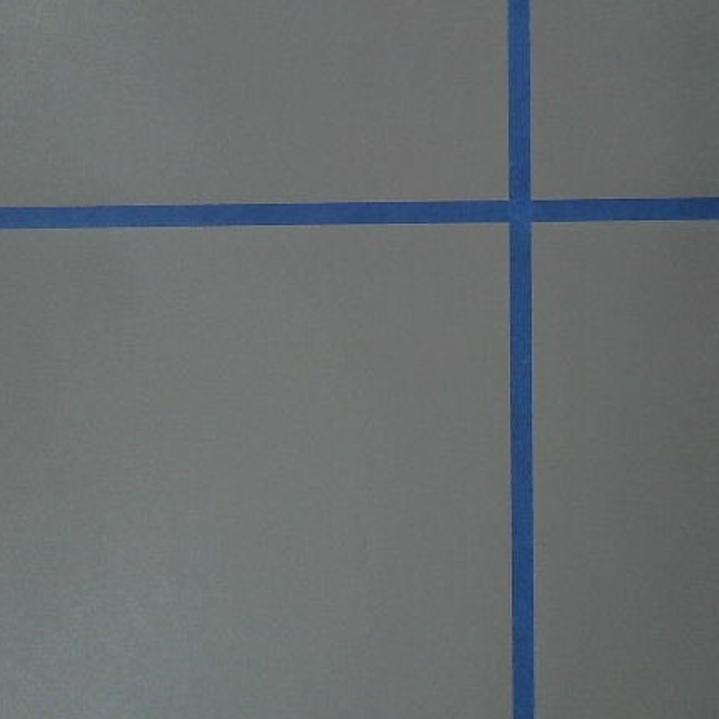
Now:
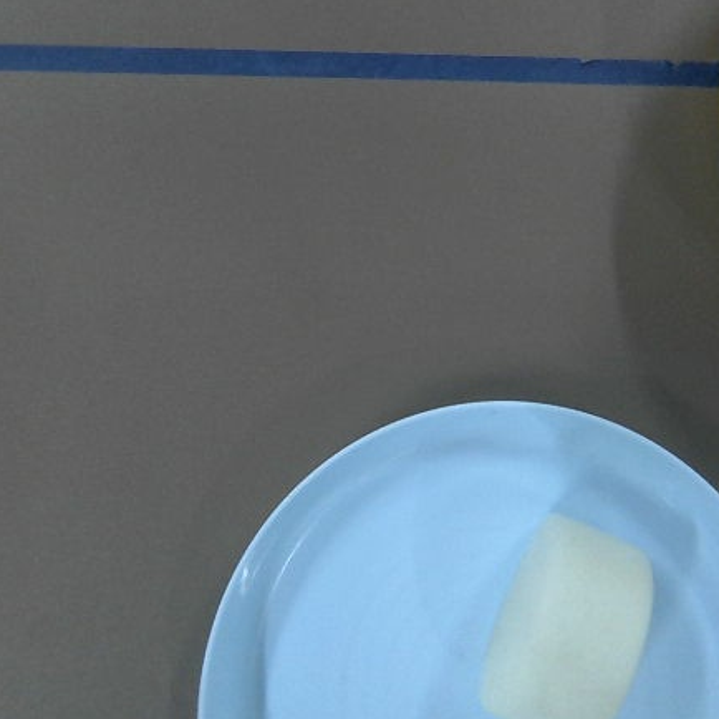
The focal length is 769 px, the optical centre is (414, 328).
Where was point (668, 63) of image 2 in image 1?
out of view
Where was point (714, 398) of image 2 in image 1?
out of view
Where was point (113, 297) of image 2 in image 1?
[676, 399]
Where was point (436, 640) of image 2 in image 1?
out of view
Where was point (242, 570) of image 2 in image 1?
out of view
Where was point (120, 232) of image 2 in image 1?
[678, 349]
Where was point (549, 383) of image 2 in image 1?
out of view
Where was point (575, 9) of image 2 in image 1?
out of view
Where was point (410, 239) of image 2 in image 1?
out of view
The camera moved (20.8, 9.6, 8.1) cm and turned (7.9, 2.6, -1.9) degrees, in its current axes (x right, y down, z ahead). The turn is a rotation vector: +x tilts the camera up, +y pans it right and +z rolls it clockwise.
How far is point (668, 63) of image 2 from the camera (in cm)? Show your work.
In image 1: out of view, so can't triangulate
Depth ≈ 28.1 cm
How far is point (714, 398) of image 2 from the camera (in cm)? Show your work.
In image 1: out of view, so can't triangulate
Depth ≈ 26.7 cm
